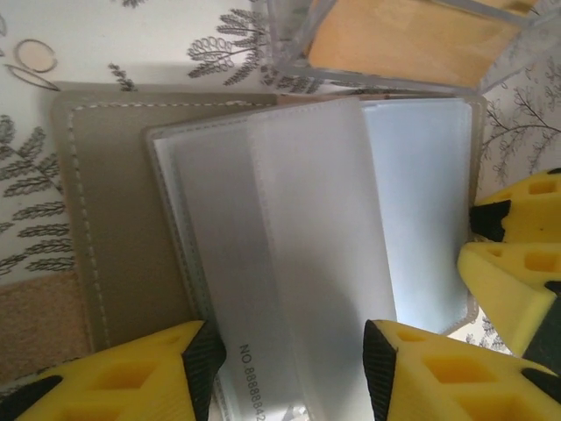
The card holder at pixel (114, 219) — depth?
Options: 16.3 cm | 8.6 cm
8.6 cm

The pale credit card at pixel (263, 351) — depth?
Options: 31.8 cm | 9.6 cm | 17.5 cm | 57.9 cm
9.6 cm

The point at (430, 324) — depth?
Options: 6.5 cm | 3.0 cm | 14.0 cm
14.0 cm

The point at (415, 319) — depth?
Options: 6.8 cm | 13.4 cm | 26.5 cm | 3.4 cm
13.4 cm

